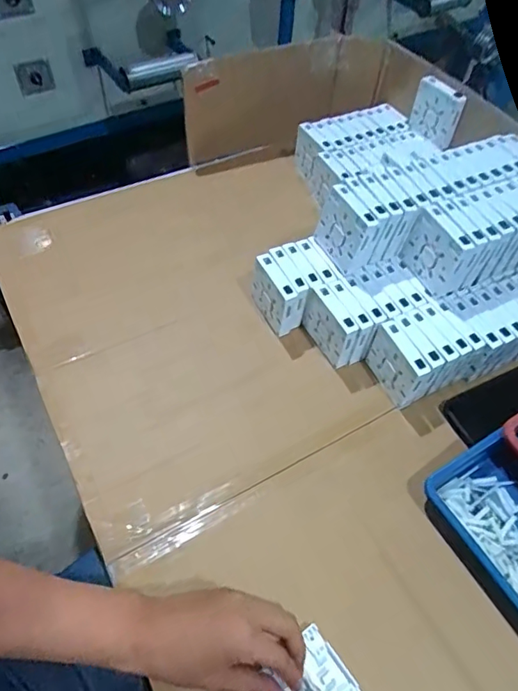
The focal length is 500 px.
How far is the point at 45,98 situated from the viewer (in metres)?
1.40

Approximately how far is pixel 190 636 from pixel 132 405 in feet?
1.05

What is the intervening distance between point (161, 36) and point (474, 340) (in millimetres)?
1347

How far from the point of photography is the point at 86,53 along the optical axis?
1408 millimetres

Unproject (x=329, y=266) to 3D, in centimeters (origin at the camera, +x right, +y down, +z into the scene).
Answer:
(9.7, -10.9, 68.8)

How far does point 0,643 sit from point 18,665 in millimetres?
102

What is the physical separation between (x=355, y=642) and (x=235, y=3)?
5.331 ft

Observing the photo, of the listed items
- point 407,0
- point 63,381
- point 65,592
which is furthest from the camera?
point 407,0

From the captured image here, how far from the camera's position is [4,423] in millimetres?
1406

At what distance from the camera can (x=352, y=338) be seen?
25.25 inches

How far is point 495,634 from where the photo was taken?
52.9 centimetres

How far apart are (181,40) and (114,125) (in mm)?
319

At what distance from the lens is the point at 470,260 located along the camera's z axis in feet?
2.05

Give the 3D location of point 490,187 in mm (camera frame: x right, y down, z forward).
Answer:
(307, -209, 663)

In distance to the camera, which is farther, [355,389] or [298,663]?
[355,389]

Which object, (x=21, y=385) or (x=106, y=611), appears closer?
(x=106, y=611)

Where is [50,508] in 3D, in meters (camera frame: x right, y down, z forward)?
(-0.554, 0.433, 1.325)

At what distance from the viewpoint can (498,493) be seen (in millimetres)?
577

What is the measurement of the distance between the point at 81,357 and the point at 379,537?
17.91 inches

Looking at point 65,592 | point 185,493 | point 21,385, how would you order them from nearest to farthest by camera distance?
point 65,592, point 185,493, point 21,385

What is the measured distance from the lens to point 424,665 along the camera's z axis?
54.4 centimetres

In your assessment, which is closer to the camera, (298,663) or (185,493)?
(298,663)

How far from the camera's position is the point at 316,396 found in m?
0.67
